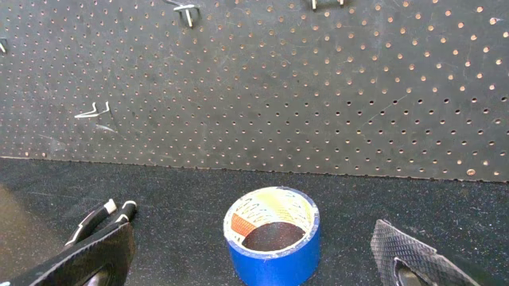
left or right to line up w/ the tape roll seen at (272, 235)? Easy: right.
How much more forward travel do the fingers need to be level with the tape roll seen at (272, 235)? Approximately 114mm.
